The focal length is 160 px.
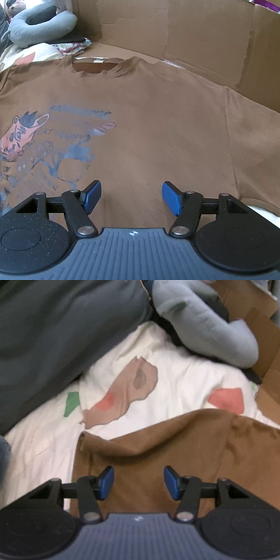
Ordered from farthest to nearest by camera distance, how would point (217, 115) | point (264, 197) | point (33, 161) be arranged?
point (217, 115), point (33, 161), point (264, 197)

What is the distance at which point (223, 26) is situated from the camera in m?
0.225

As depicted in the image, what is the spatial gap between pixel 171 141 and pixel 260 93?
9.55 inches

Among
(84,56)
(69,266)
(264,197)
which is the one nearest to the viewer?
(69,266)

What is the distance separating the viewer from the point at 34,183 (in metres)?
0.168

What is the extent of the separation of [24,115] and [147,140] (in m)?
0.238

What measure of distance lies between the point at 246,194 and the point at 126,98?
22.2cm

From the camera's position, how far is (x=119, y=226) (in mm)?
140

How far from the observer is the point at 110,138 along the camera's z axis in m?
0.208

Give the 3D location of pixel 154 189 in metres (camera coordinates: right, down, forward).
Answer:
(0.016, 0.052, 0.164)

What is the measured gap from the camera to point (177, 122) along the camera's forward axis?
0.220 meters

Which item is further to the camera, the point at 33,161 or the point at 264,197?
the point at 33,161

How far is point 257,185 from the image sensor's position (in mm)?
154

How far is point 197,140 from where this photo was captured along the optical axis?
200 mm

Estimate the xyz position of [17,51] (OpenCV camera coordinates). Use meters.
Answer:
(-0.427, -0.320, 0.375)

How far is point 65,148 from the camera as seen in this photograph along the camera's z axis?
0.201 metres

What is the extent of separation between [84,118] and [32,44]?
43.3cm

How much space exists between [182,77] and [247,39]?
0.161 meters

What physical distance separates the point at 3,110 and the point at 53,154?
216 millimetres

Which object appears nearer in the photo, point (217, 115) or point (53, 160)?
point (53, 160)

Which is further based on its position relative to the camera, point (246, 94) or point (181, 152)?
point (246, 94)

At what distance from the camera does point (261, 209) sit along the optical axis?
0.453 ft

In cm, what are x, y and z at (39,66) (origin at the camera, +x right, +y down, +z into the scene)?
(-26.5, -20.0, 33.5)
